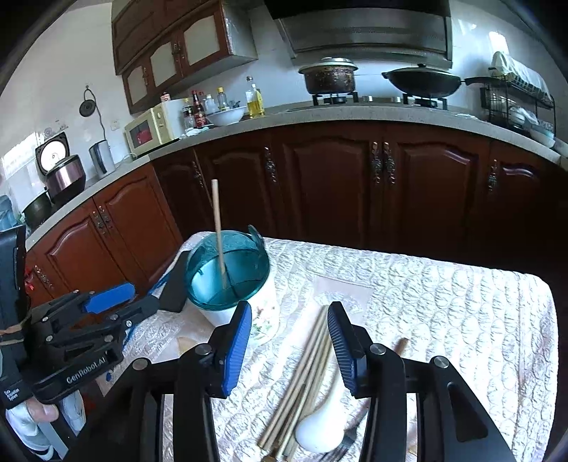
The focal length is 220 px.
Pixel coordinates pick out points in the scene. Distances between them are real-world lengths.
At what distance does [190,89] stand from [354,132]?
4.527 feet

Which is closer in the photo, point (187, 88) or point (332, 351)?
point (332, 351)

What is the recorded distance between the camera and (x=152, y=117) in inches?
39.51

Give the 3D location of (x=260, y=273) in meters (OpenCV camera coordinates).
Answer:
(-0.033, 0.027, 0.285)

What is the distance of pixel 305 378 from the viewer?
0.253 metres

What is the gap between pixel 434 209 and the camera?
64.0 centimetres

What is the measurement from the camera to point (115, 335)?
106 millimetres

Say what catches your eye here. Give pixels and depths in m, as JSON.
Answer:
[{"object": "chopsticks", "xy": [305, 376], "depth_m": 0.255}, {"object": "teal-rimmed white utensil holder", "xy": [231, 277], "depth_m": 0.318}, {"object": "quilted cloth", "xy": [443, 302], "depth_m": 0.265}]

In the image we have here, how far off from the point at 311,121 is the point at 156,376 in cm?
74.4

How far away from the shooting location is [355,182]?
0.716 metres

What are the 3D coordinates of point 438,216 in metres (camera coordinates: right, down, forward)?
(0.554, -0.129, 0.648)

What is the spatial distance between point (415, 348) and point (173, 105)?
5.212 ft

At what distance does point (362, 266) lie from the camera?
339 millimetres

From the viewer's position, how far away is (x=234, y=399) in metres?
0.238

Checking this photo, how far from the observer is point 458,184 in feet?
1.793

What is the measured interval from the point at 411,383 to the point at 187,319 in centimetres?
39.0

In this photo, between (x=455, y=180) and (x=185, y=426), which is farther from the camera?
(x=455, y=180)

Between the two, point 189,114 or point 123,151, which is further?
point 123,151
